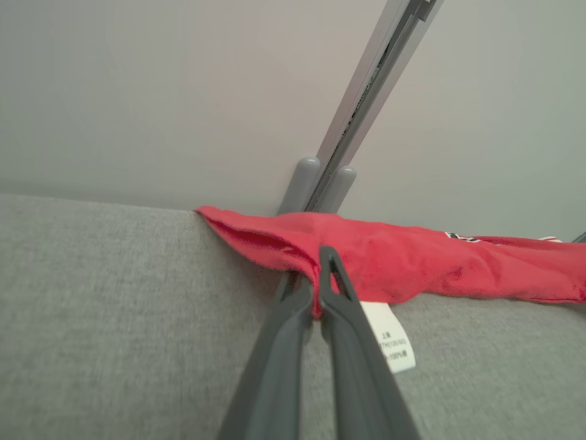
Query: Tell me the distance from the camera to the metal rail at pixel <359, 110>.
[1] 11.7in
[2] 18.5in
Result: 2
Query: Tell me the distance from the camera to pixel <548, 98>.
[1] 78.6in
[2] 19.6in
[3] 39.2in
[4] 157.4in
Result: 2
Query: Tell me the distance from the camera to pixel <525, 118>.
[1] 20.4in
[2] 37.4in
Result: 1
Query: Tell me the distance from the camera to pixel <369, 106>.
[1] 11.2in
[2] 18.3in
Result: 2
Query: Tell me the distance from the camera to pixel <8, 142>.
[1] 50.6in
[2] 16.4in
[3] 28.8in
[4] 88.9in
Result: 2
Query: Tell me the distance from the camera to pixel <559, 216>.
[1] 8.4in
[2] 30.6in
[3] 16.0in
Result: 2
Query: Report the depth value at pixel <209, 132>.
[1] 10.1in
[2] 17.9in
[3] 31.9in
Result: 2
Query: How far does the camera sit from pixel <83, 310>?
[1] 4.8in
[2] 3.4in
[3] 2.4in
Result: 1
